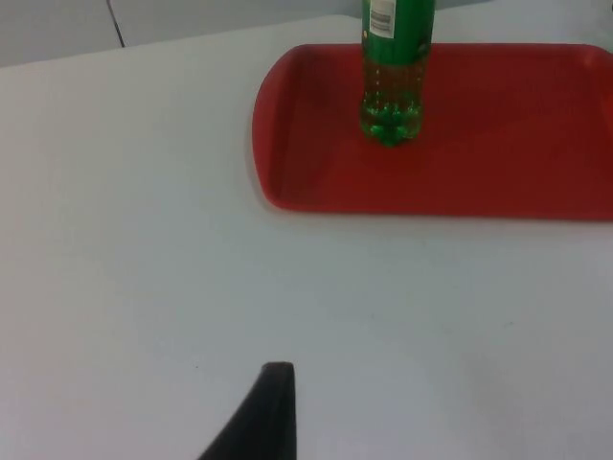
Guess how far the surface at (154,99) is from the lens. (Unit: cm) approx. 64.7 cm
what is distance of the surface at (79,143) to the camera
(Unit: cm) approx. 60.5 cm
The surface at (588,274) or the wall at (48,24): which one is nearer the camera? the surface at (588,274)
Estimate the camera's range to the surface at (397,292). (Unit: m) approx. 0.470 m
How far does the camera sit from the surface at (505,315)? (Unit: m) approx. 0.452 m
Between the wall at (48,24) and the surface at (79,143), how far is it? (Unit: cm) approx. 17.7 cm
